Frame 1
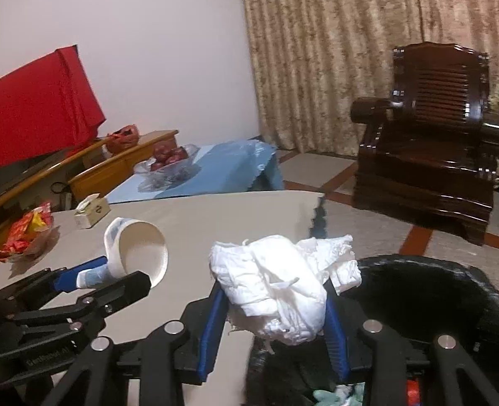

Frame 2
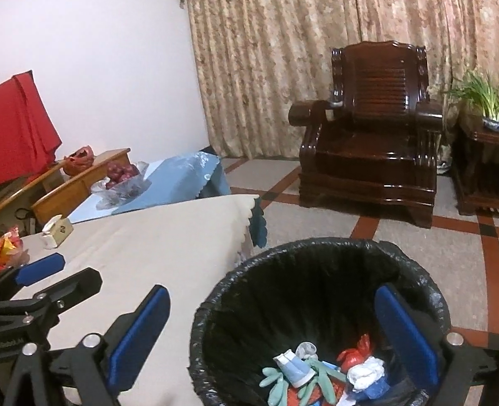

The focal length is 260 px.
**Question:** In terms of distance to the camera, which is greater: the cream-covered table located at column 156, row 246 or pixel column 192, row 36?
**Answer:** pixel column 192, row 36

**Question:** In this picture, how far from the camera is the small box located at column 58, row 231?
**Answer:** 735 mm

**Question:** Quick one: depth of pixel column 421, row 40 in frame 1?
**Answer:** 1236 mm

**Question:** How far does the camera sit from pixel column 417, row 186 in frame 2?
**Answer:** 1078 mm

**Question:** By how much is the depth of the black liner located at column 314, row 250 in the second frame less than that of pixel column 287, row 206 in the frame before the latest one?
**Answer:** 186 mm

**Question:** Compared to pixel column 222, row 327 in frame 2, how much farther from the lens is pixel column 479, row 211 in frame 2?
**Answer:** 725 mm

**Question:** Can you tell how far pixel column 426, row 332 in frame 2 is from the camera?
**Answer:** 69 mm

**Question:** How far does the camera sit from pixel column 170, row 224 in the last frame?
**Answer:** 673 mm

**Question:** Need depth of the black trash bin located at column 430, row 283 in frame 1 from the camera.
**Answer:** 284 mm

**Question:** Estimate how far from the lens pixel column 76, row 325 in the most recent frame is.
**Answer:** 385 mm

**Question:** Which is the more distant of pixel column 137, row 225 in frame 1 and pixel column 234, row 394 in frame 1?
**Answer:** pixel column 234, row 394 in frame 1

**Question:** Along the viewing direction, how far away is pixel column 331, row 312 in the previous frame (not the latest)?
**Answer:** 84 mm

